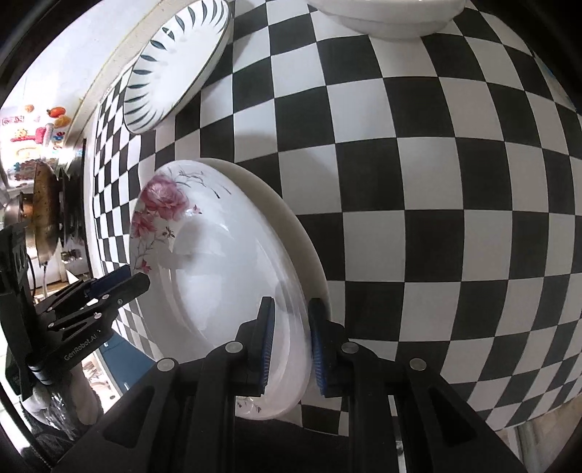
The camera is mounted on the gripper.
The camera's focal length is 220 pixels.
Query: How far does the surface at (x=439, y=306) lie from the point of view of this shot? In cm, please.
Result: From the viewpoint of this photo, the surface at (x=439, y=306) is 12.6 cm away.
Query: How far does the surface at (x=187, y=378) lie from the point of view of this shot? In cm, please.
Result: From the viewpoint of this photo, the surface at (x=187, y=378) is 6.0 cm away.
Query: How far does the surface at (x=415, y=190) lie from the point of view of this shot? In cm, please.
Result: From the viewpoint of this photo, the surface at (x=415, y=190) is 11.9 cm away.
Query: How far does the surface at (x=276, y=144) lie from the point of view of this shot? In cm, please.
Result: From the viewpoint of this photo, the surface at (x=276, y=144) is 14.8 cm away.
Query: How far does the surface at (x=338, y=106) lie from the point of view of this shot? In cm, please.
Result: From the viewpoint of this photo, the surface at (x=338, y=106) is 12.5 cm away.
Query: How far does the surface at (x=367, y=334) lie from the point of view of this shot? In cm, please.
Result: From the viewpoint of this photo, the surface at (x=367, y=334) is 15.1 cm away.
